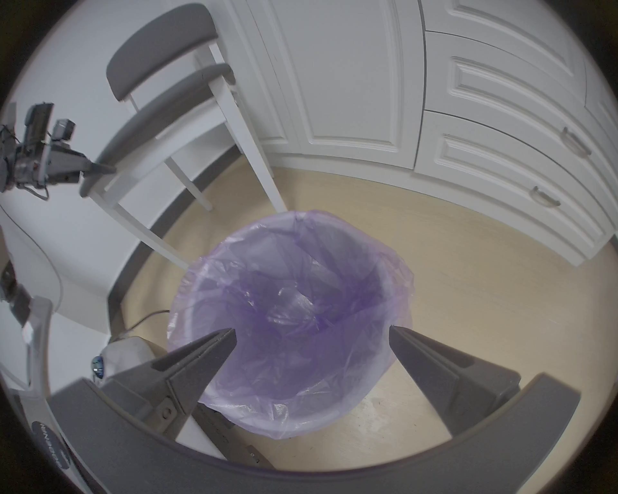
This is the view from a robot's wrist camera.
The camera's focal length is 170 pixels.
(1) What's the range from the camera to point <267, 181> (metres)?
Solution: About 0.322 m.
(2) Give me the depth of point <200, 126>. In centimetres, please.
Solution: 19.9 cm, roughly.
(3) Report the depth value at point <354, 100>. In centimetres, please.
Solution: That's 32.9 cm.
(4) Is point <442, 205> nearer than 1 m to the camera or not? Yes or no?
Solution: yes
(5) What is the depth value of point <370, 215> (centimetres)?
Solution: The depth is 46.1 cm.
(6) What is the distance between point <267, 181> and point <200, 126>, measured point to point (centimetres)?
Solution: 16.3 cm
